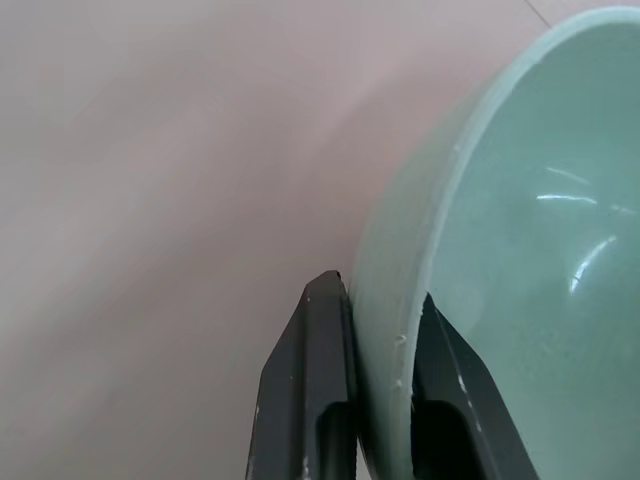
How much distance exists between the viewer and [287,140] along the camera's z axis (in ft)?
0.438

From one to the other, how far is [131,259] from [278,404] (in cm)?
7.2

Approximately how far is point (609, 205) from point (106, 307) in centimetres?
15.8

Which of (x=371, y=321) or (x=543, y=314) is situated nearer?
(x=371, y=321)

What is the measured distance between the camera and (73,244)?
0.107 meters

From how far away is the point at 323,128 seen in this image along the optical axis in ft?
0.457

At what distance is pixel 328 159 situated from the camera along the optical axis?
0.450 ft

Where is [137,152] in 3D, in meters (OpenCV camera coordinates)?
(-0.053, -0.026, 0.117)

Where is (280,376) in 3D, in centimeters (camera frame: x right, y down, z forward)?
(-0.5, 2.1, 6.2)

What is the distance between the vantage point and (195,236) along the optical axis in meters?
0.118

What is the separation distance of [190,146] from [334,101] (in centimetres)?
5.4

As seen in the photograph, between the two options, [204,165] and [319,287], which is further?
[204,165]

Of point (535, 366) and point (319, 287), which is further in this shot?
point (535, 366)

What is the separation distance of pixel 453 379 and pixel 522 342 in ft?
0.287

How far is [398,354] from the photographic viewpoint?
61mm

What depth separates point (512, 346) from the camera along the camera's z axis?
133 millimetres

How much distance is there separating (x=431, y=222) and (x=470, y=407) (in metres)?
0.029

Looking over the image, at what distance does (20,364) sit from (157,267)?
4.0 cm

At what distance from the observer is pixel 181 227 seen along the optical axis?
0.384ft

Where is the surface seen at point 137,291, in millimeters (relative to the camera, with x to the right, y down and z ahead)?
(-50, 15, 111)

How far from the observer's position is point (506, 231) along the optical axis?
4.94 inches
